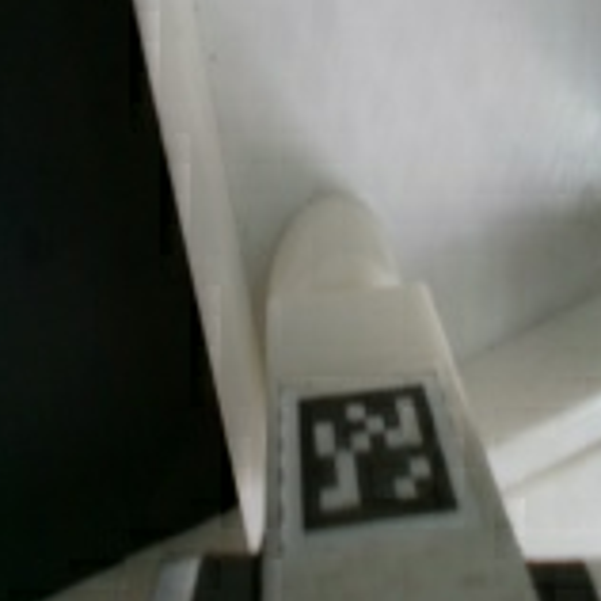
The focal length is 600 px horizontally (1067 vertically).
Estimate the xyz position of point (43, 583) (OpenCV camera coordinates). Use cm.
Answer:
(-6.6, 4.1, 16.3)

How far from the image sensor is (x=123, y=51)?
135mm

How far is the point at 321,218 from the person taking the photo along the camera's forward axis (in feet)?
0.46

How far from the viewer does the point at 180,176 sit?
11.5 cm

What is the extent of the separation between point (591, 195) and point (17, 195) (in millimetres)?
137

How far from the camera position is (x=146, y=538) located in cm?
16.2

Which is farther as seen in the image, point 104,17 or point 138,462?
point 138,462

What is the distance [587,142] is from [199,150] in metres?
0.09

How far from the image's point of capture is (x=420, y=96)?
0.458 ft

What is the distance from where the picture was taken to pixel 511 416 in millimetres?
135

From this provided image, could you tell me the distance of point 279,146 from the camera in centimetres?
14.0

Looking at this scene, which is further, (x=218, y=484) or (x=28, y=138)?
(x=218, y=484)

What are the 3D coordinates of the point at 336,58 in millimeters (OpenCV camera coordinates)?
(8, -31, 137)

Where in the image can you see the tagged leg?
(374, 431)

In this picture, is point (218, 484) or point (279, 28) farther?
point (218, 484)

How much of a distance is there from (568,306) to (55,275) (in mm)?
128

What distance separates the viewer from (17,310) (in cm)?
14.7
